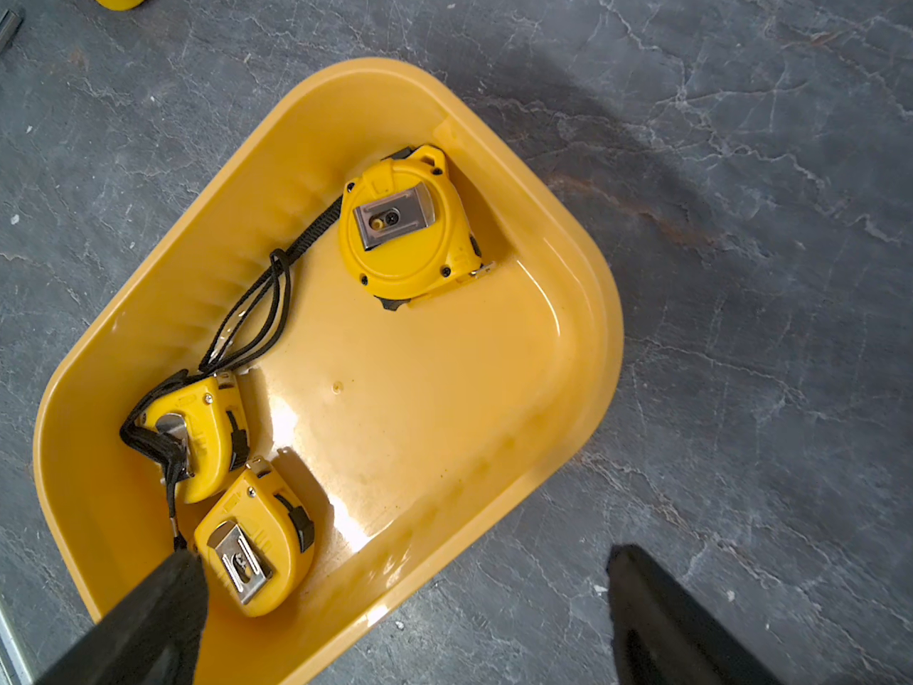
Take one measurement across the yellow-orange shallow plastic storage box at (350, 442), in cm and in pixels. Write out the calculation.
Actual size ≈ 16.4 cm
Edges: (166, 234), (452, 557)
Apparent size = √((452 − 166)² + (557 − 234)²) = 431 px
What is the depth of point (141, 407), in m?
0.252
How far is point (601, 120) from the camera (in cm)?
21.7
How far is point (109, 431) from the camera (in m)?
0.246
